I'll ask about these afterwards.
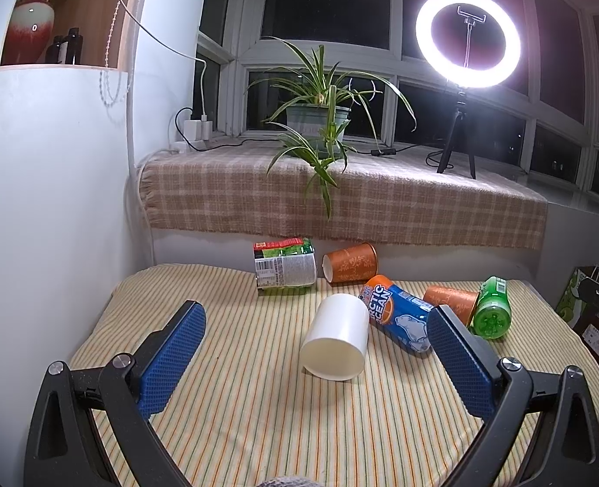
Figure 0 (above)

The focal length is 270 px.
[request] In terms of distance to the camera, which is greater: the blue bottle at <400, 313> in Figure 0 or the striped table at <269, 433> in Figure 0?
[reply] blue bottle
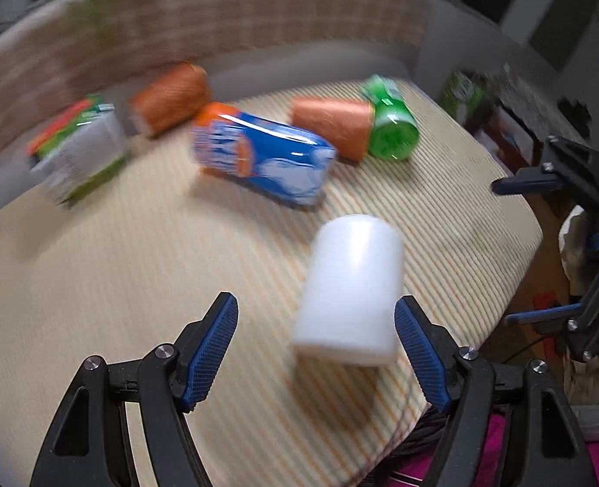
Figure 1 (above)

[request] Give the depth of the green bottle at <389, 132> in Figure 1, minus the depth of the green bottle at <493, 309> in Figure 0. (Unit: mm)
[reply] -44
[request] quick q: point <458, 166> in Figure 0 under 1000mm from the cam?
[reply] yes
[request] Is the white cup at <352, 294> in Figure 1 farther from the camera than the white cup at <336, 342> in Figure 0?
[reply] no
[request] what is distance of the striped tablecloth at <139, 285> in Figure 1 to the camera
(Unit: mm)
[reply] 193
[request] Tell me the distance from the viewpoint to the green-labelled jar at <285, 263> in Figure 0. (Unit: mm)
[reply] 408
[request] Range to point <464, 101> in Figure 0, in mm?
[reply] 458
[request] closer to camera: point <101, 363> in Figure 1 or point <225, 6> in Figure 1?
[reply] point <101, 363> in Figure 1
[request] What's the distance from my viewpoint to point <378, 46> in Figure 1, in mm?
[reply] 388
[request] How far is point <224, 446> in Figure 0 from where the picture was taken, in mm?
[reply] 202
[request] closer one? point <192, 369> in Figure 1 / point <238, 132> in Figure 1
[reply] point <192, 369> in Figure 1
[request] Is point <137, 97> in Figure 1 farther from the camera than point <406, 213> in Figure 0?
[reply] no
